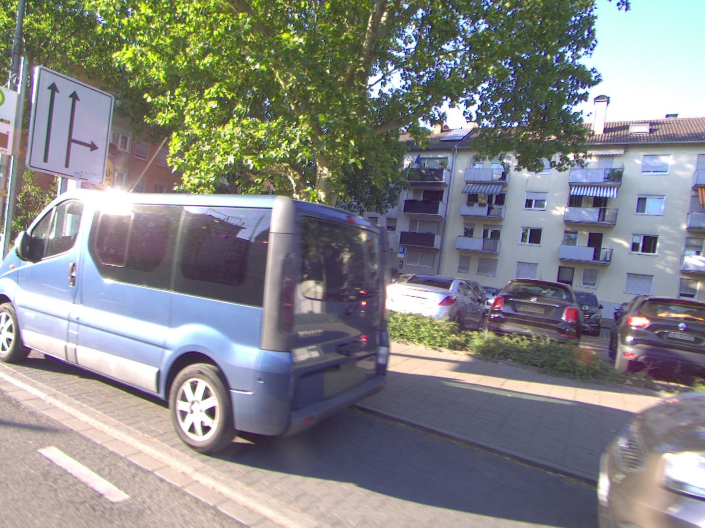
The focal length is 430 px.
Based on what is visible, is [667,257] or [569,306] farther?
[667,257]

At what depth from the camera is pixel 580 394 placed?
625 centimetres

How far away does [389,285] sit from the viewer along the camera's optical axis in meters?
4.33

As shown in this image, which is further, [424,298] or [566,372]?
[424,298]

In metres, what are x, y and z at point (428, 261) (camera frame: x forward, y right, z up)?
(39.61, 6.85, 0.23)

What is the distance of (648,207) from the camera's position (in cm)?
3232

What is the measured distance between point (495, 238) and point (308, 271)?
135 ft

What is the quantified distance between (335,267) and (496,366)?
5.12m

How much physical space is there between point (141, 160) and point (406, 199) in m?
23.2

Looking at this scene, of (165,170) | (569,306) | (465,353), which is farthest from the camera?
(165,170)

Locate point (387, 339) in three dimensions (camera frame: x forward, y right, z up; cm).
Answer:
(434, 35, -73)

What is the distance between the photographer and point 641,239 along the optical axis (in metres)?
32.3

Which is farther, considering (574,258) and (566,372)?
(574,258)

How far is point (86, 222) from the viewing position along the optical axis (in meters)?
3.99

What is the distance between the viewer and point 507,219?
3661 centimetres

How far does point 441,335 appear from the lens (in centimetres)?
822

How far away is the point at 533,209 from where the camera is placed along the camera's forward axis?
35785mm

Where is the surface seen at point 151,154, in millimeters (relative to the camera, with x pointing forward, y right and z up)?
(36227, -16973, 8885)

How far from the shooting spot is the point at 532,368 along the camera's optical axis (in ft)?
24.3

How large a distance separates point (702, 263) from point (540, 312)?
28.3m

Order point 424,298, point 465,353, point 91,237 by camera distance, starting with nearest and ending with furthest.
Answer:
point 91,237, point 465,353, point 424,298

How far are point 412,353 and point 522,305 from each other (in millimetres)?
2698

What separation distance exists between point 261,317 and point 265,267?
1.12 ft
